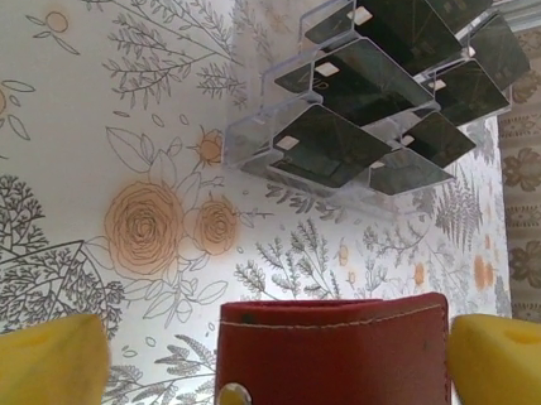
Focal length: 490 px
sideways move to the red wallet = Right: 0.005 metres.
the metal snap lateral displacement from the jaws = Left: 0.012 metres.
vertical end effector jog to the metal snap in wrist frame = Down: 0.014 metres.
